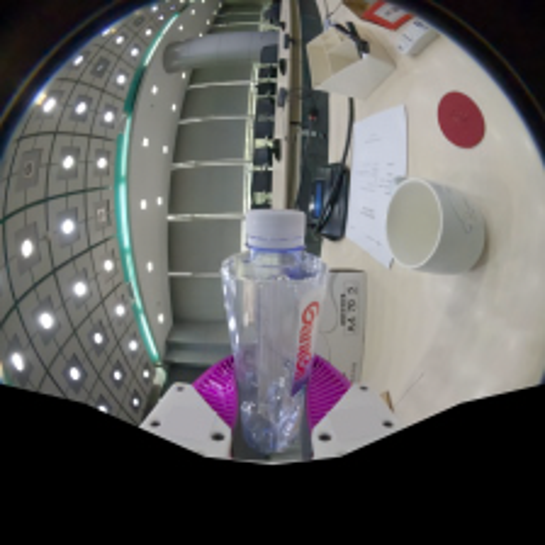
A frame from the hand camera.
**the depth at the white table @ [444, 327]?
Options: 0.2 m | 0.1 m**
0.2 m

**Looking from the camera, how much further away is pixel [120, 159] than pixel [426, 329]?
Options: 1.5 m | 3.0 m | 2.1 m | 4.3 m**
2.1 m

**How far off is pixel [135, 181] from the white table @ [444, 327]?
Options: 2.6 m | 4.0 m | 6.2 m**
4.0 m

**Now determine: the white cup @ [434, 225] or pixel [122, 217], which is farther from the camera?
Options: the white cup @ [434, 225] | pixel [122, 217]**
pixel [122, 217]

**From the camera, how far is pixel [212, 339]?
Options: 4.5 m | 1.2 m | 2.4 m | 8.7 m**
4.5 m

